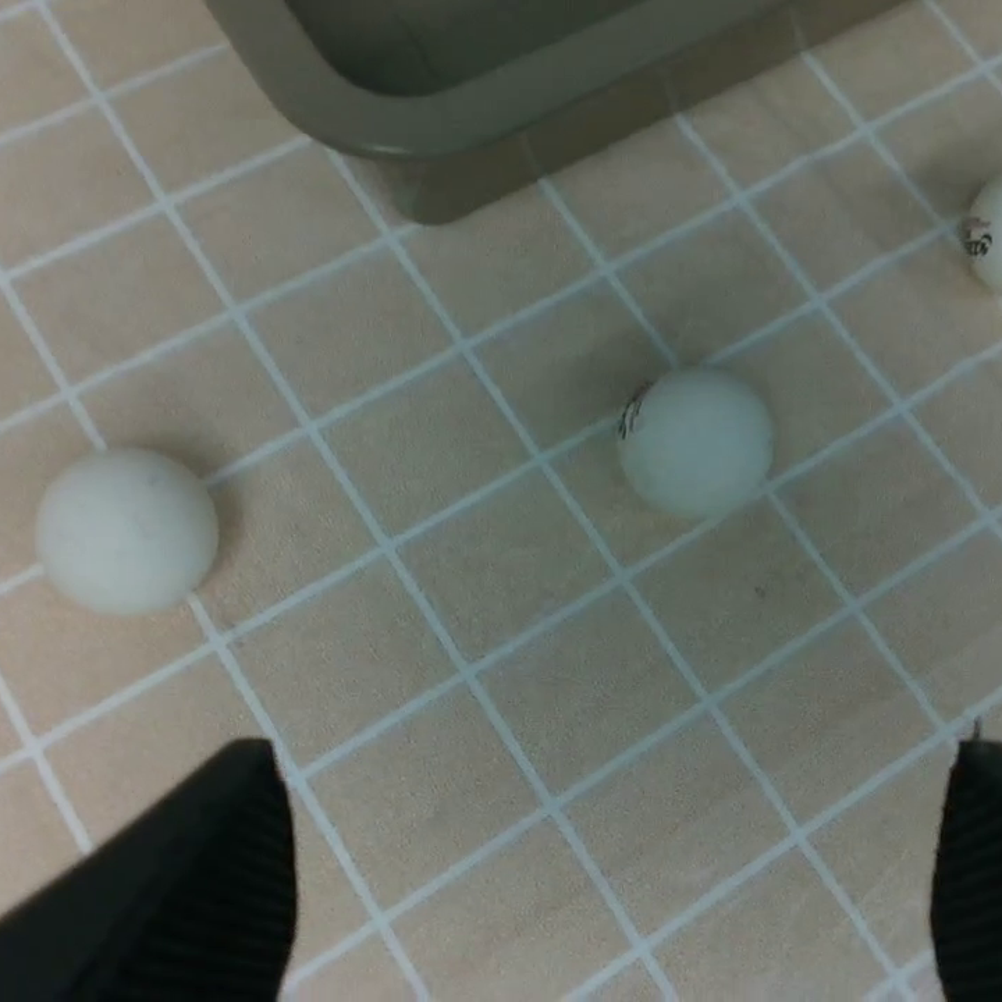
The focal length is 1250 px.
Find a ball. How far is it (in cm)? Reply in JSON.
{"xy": [124, 519], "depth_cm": 28.2}
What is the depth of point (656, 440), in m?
0.31
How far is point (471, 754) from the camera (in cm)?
30.8
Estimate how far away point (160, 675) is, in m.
0.31
